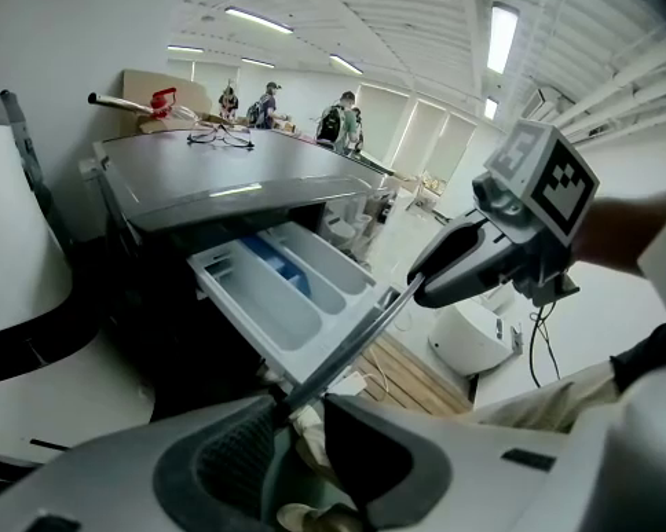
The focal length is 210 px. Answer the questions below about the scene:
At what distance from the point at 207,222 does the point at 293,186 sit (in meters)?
0.139

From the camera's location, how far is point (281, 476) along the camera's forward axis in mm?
520

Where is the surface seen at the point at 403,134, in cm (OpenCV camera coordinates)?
(194.1, -350.1, 514.0)

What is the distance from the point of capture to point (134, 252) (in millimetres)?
124

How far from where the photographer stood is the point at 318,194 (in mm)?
262

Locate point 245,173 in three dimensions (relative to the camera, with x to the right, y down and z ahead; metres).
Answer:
(-0.112, -0.128, 0.255)

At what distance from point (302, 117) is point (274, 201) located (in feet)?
19.885

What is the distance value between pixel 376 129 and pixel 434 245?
250.28 inches

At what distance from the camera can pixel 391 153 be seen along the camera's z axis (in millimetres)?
5436

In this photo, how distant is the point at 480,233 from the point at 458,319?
62.16 inches

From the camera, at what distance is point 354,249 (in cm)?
46.3

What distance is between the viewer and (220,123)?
1.049 meters

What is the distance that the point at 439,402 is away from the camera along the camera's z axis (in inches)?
49.84

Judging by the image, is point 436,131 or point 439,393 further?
point 436,131

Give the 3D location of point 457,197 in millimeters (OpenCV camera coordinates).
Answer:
(3144, -1769, 4962)

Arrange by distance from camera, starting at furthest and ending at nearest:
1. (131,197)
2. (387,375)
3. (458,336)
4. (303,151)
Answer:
(458,336), (387,375), (303,151), (131,197)

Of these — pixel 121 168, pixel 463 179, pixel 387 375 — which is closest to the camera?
pixel 121 168

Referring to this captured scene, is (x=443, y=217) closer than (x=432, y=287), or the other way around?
(x=432, y=287)

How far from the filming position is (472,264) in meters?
0.166

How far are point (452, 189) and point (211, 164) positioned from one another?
601.3 centimetres

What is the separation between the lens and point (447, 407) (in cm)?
125.0

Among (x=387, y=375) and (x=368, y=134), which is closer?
(x=387, y=375)

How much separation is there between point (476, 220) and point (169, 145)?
0.502 meters
